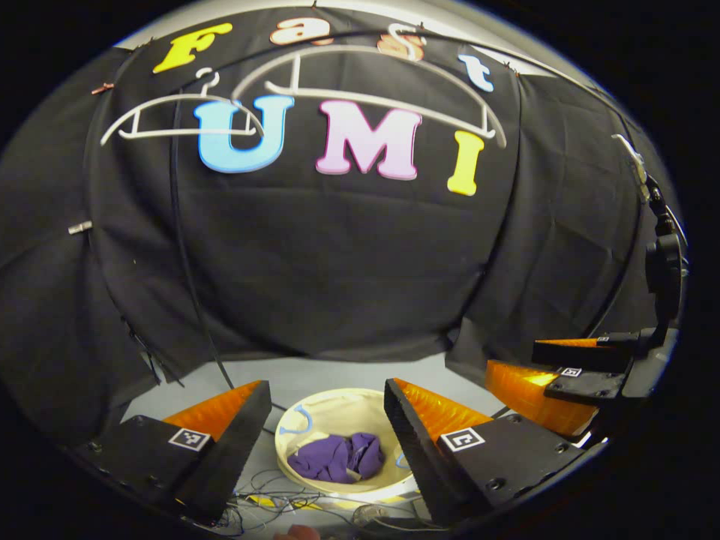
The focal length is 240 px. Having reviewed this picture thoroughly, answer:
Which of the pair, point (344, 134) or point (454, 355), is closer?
point (344, 134)

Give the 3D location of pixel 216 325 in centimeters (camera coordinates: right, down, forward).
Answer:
(-63.0, 28.5, 90.0)

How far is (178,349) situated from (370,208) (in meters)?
1.155

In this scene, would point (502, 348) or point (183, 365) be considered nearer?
point (183, 365)

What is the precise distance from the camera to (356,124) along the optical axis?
0.657 m

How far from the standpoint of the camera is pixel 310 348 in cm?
109.7

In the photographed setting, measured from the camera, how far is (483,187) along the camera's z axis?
899 mm

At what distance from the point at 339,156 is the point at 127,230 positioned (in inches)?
34.32

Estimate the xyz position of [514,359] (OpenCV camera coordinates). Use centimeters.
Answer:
(89.2, 55.7, 106.6)

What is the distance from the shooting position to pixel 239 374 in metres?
0.950

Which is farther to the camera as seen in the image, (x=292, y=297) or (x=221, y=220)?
(x=292, y=297)

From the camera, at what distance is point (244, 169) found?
2.118 ft

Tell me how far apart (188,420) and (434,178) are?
0.975 meters

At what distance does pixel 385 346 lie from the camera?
123.8 centimetres

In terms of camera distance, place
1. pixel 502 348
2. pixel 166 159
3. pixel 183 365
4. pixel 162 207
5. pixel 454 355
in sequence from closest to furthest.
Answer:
pixel 166 159 < pixel 162 207 < pixel 183 365 < pixel 502 348 < pixel 454 355

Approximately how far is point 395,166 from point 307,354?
105.1cm

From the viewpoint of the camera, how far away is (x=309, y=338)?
105.7cm

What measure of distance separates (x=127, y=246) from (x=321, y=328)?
0.951m

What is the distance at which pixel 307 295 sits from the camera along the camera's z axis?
0.936m

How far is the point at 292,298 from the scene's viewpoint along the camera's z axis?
3.039 ft

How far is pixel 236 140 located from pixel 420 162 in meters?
0.644

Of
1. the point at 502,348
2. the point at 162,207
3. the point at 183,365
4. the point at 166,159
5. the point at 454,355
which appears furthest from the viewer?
the point at 454,355

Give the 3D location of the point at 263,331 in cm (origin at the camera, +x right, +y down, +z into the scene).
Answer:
(-42.6, 31.4, 98.0)
